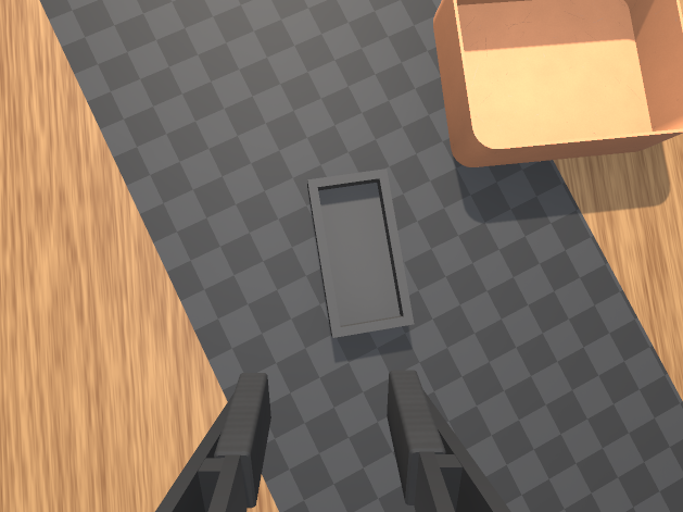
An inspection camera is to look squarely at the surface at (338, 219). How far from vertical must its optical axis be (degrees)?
0°
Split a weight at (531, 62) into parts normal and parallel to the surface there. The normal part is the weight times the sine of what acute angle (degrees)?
90°
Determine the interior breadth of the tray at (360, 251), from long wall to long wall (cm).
4 cm
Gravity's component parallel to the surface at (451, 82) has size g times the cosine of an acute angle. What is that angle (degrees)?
0°
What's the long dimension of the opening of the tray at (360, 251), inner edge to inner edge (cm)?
8 cm
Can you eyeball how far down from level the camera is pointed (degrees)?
82°
